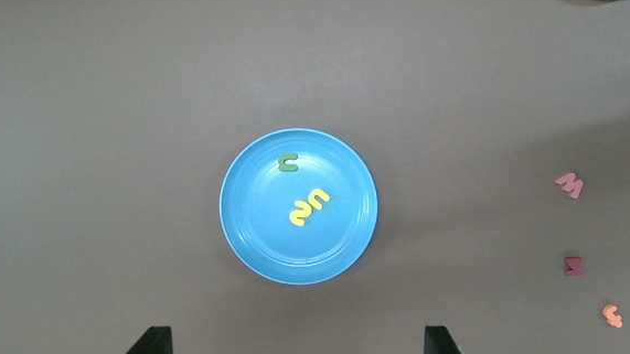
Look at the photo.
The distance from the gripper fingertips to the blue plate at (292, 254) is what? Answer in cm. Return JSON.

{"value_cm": 39.3}

